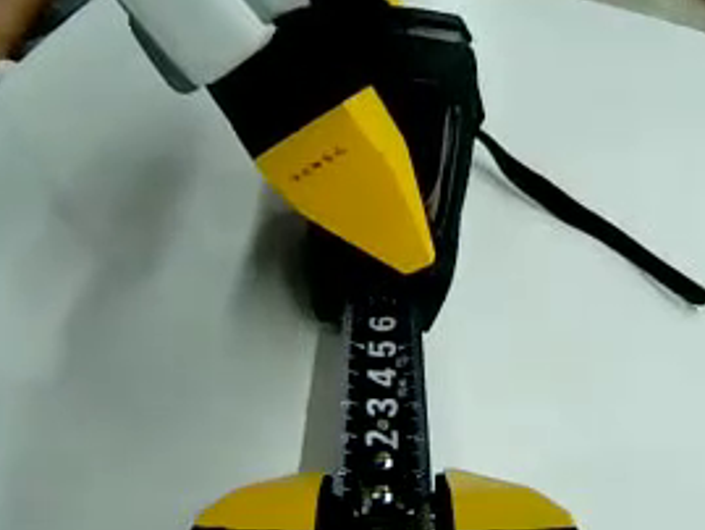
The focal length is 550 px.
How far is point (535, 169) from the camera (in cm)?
26.9
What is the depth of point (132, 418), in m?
0.145
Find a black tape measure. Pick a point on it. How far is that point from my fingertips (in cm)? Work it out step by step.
Where the fingertips would meet: at (405, 467), depth: about 12.5 cm
Black tape measure: at (386, 481), depth: about 11.4 cm
Ahead = object depth - fingertip depth = 11.4 - 12.5 = -1.1 cm
Right of the fingertips: about -0.5 cm
Down from the fingertips: about -0.2 cm
Total distance = sqrt(ahead^2 + right^2 + down^2) = sqrt((-1.1)^2 + (-0.5)^2 + (-0.2)^2) = 1.2 cm
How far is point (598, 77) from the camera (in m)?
0.369
